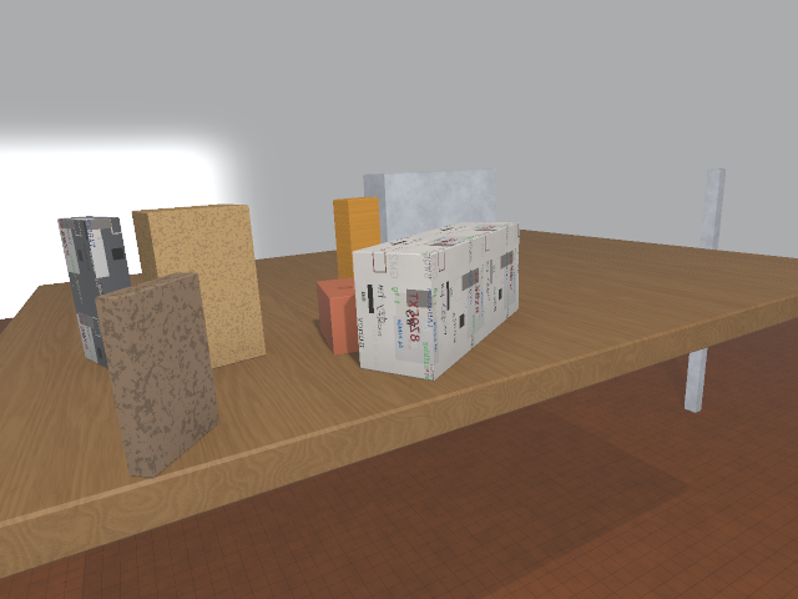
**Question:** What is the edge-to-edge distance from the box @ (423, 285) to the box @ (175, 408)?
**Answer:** 12.0 cm

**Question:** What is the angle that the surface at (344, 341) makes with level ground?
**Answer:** 90 deg

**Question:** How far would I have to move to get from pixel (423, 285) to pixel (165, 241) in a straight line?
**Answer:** 19.9 cm

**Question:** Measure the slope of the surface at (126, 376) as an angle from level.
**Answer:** 90 deg

